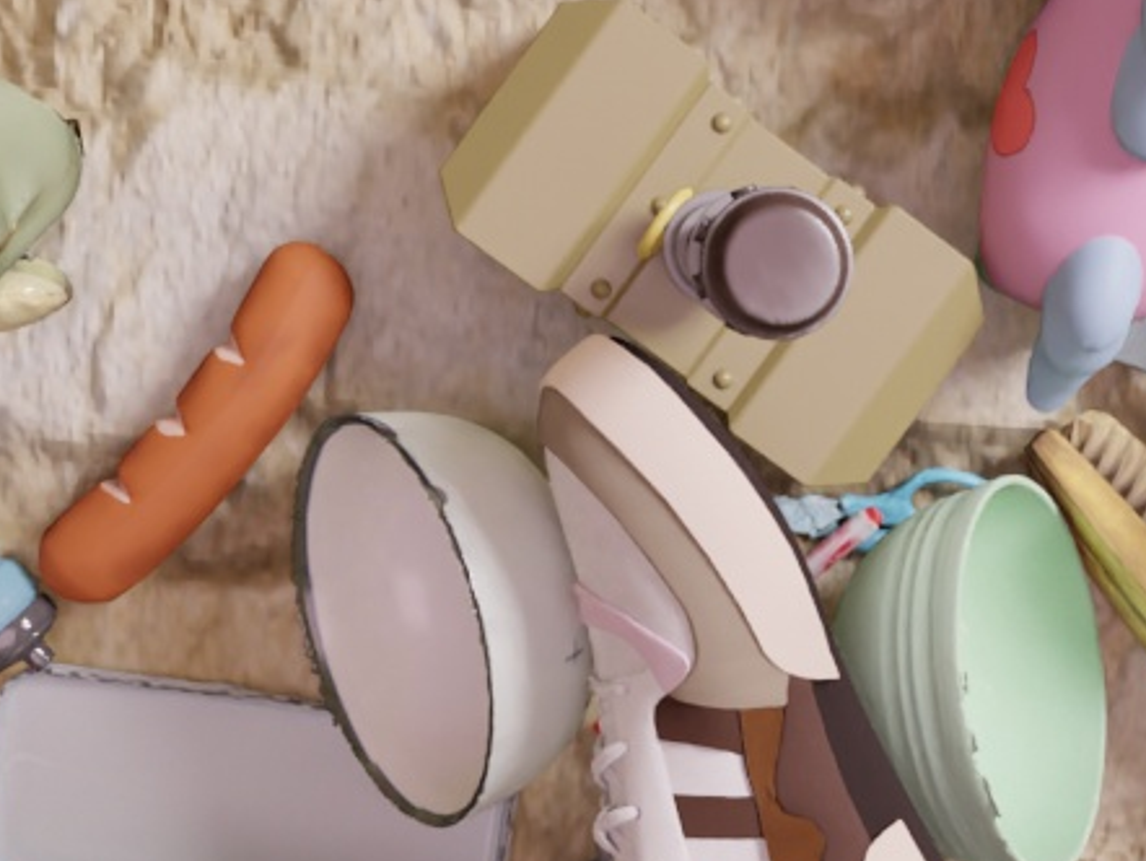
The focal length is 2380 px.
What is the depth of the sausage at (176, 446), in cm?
89.7
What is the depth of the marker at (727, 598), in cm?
93.9
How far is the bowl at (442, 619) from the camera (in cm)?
87.4
